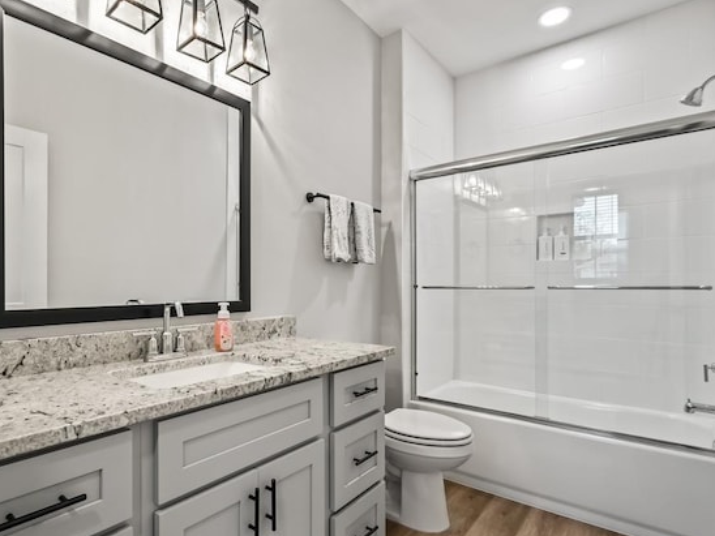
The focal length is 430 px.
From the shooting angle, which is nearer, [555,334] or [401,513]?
[401,513]

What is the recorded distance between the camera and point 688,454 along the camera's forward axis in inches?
71.1

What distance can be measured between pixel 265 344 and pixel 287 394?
0.55 meters

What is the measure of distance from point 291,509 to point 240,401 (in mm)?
391

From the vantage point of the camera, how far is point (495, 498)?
2.22 meters

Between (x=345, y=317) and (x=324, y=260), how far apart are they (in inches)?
13.7

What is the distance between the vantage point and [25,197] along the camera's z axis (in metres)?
1.18

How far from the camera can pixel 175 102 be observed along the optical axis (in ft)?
5.16

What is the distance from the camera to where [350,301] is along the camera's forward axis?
235cm

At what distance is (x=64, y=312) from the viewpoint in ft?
4.06

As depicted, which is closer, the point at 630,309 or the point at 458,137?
the point at 630,309

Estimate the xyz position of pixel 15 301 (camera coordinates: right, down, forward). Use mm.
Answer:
(-931, 93, 1147)

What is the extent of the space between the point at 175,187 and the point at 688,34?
2.85 meters

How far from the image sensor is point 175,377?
132 cm

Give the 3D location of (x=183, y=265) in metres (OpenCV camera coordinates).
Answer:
(-0.65, -0.01, 1.59)

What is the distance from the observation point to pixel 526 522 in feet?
6.54

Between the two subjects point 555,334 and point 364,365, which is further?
point 555,334

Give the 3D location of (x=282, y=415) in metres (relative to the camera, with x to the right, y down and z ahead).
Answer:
(-0.21, 0.41, 1.19)

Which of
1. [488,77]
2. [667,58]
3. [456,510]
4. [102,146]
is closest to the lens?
[102,146]

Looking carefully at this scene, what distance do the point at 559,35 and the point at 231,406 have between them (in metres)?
2.96

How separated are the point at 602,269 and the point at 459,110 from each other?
155 centimetres

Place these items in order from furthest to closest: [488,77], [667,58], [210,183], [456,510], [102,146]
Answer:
1. [488,77]
2. [667,58]
3. [456,510]
4. [210,183]
5. [102,146]

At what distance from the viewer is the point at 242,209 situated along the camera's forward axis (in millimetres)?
1763
